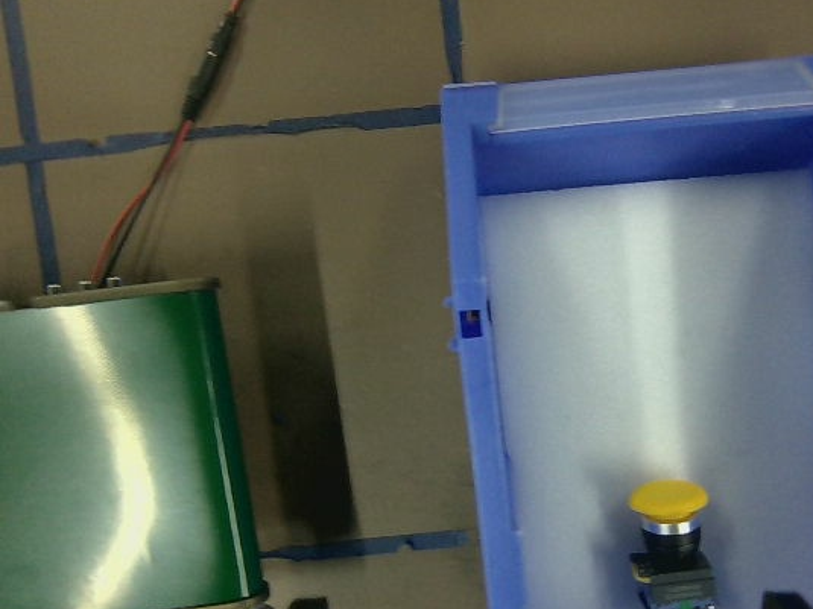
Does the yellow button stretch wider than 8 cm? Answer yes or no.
no

